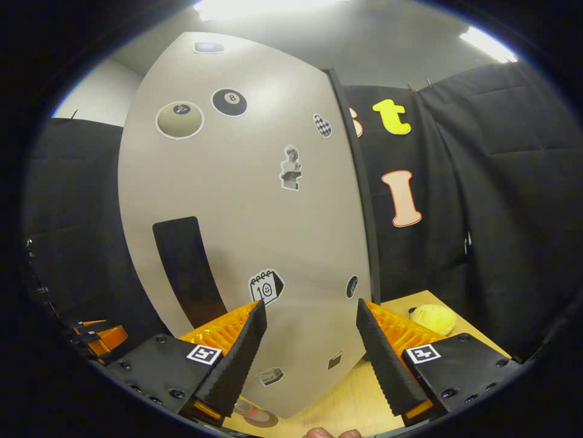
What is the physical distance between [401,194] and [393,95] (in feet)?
2.42

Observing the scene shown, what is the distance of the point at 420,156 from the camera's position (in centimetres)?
82.0

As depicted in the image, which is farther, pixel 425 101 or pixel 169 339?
pixel 425 101

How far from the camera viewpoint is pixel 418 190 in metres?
0.82

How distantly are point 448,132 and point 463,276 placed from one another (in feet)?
2.98

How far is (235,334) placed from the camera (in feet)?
0.31

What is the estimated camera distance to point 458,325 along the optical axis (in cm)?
40.0

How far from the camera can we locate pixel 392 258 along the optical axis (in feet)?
2.73

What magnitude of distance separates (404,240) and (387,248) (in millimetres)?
105

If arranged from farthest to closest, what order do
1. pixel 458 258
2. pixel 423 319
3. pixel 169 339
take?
1. pixel 458 258
2. pixel 423 319
3. pixel 169 339

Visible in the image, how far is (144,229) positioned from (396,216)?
94.3 centimetres

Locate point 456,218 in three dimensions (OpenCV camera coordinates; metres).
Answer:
(0.844, -0.012, 0.723)

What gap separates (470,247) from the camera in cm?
64.1

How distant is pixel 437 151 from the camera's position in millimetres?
773

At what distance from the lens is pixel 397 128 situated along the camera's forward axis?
2.721 feet

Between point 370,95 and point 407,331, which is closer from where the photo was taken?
point 407,331

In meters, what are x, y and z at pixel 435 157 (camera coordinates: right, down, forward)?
(0.765, -0.391, 0.782)

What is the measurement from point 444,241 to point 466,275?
268 millimetres

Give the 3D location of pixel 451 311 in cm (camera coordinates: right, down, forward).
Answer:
(53.2, 35.8, 40.9)

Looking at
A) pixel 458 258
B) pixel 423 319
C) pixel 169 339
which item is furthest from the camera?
pixel 458 258

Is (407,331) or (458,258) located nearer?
(407,331)

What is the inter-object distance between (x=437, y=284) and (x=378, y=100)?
1.25m

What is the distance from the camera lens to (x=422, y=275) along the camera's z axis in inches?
32.33
